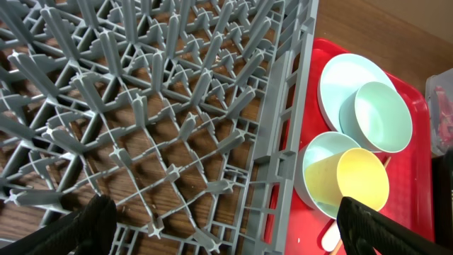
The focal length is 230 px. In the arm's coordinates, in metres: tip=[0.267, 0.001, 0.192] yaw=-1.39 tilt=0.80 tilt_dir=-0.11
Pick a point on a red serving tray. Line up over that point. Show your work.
Red serving tray: pixel (408, 208)
Where the gripper would land: (177, 202)
Gap right in the image: about 0.391 m
Gap up in the image: about -0.006 m
Image right, in the arm's axes = (cos(yaw), sin(yaw)) = (cos(-1.39), sin(-1.39)) = (0.180, -0.984)
Image up, in the arm's axes = (-sin(yaw), cos(yaw)) = (0.984, 0.180)
Move = gap right * image right + gap up * image up = 0.391 * (0.180, -0.984) + (-0.006) * (0.984, 0.180) = (0.064, -0.386) m
Target = tip + move = (0.267, 0.001) + (0.064, -0.386) = (0.331, -0.385) m
Length of the move = sqrt(0.064^2 + (-0.386)^2) = 0.391 m
Lined up to begin with (within 0.02 m)? 0.391 >= 0.02, so no
